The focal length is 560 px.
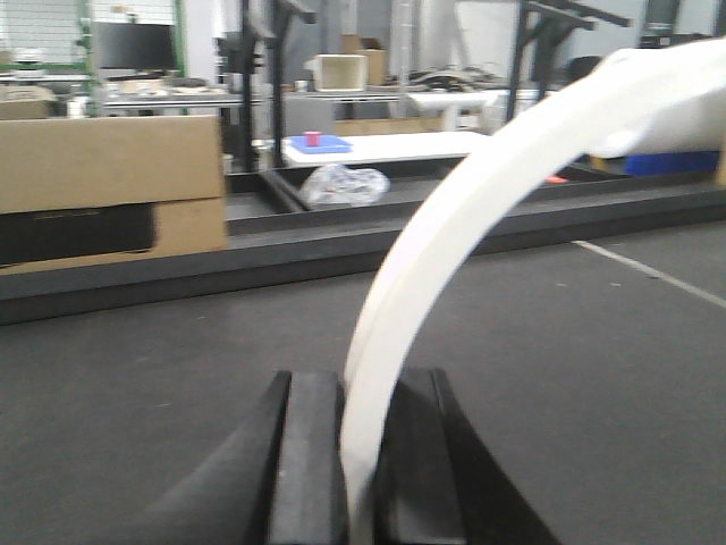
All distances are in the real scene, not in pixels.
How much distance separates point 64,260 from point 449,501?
3.288 ft

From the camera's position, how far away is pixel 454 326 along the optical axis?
0.870 m

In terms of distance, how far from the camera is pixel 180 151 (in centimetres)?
94.4

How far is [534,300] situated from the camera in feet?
3.159

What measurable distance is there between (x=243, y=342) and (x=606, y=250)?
80.6 centimetres

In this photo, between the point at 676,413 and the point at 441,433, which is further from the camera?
the point at 676,413

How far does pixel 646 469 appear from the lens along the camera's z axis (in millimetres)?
587

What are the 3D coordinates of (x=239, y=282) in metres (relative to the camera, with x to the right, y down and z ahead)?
(-0.194, 0.060, 0.978)

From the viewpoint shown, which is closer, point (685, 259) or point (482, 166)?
point (482, 166)

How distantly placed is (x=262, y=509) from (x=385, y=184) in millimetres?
1657

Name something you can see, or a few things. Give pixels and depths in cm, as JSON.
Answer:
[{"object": "raised dark rail", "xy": [227, 256], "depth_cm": 95.2}, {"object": "dark grey mat", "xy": [136, 386], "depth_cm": 72.5}]

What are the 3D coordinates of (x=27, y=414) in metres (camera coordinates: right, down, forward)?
(-0.391, 0.202, 0.681)

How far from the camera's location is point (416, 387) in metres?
0.105

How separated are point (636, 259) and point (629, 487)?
0.679 meters

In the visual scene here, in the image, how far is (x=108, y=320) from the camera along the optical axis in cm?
90.4

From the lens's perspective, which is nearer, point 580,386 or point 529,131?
point 529,131

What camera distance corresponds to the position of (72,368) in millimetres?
772

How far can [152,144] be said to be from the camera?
3.035ft
